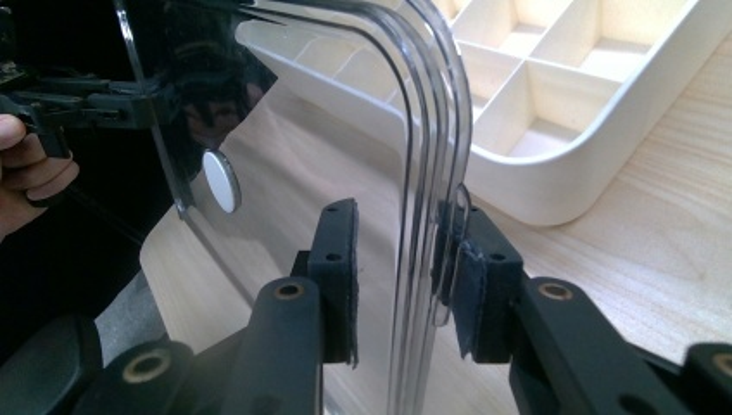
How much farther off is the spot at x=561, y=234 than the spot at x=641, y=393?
13.7 cm
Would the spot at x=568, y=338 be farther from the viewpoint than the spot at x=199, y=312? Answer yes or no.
No
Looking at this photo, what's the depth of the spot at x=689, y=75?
17.7 cm
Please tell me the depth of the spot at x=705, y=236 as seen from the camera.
15.8 cm
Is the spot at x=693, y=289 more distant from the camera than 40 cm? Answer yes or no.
No
